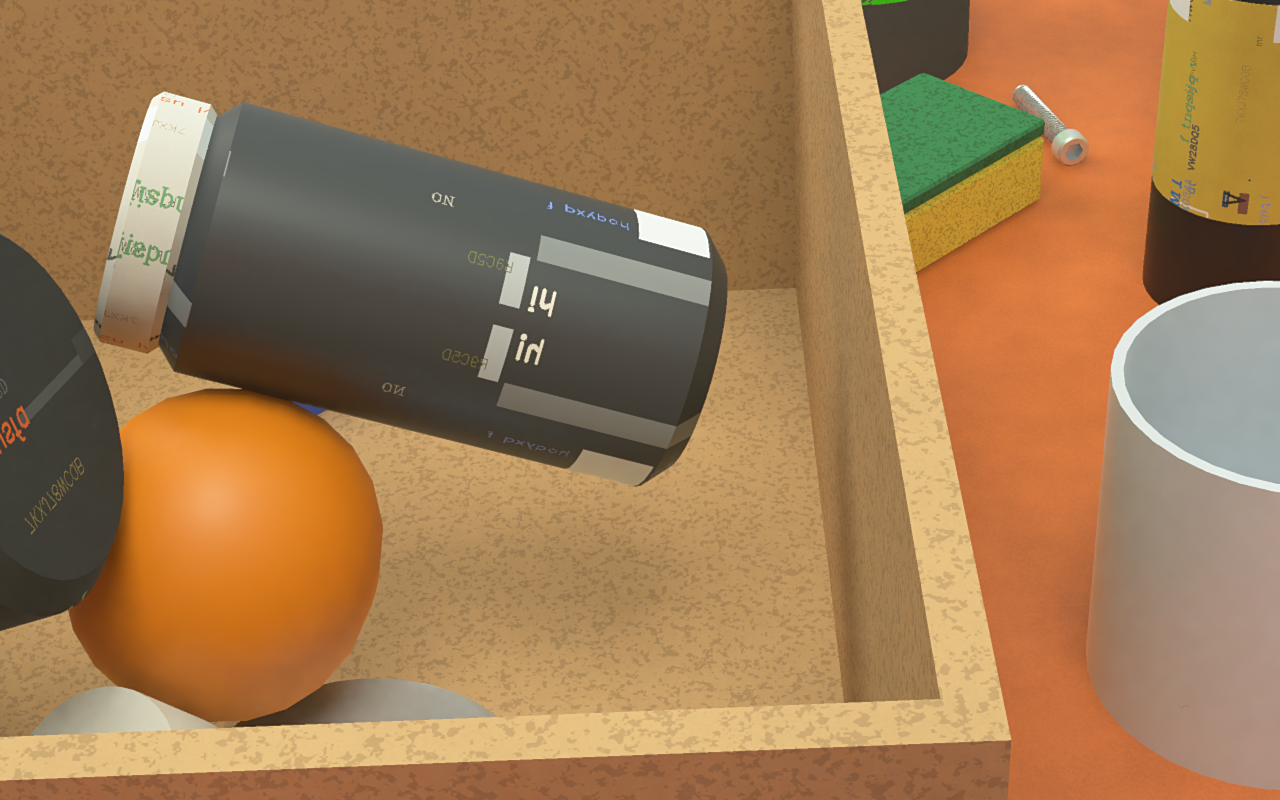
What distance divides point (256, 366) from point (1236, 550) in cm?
23.0

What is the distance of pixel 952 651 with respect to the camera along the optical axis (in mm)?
332

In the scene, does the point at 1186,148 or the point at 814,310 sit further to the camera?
the point at 1186,148

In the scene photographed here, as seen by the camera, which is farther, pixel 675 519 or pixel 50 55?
pixel 50 55

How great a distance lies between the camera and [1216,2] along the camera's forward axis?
64.4cm

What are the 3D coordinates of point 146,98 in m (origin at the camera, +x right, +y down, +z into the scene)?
(-0.158, -0.097, 0.690)

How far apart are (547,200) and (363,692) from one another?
129 mm

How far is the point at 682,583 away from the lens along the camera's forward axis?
608 millimetres

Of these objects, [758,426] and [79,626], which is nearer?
[79,626]

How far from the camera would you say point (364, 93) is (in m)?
0.689

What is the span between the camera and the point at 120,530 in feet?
1.574

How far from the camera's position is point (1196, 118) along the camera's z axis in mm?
669

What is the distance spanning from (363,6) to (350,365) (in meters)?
0.216

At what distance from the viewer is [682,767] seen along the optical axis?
0.319m

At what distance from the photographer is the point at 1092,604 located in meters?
0.563

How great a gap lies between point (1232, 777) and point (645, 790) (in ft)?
0.862

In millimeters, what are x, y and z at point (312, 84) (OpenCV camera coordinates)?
(-105, -101, 687)
